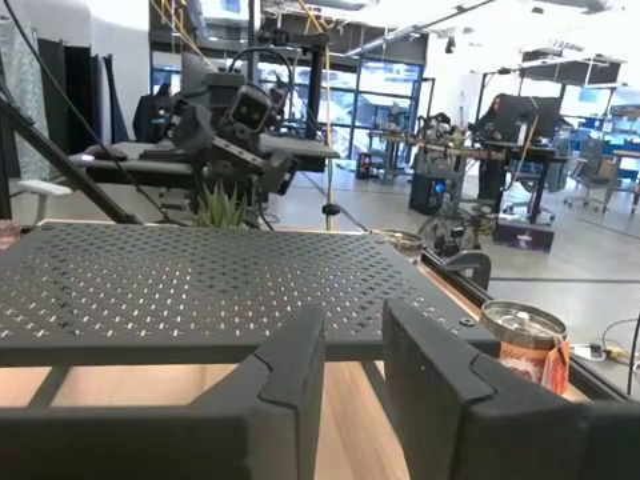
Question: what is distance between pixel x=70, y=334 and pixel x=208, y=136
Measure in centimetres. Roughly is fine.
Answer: The distance is about 34 centimetres.

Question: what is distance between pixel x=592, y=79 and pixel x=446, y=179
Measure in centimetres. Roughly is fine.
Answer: The distance is about 218 centimetres.

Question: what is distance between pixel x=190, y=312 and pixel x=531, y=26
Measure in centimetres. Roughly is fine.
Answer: The distance is about 523 centimetres.

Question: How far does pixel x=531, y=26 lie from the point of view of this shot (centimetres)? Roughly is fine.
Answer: Looks like 442 centimetres.

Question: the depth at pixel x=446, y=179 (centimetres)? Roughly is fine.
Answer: Approximately 424 centimetres.

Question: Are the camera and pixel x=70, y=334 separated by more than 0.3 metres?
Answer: nope

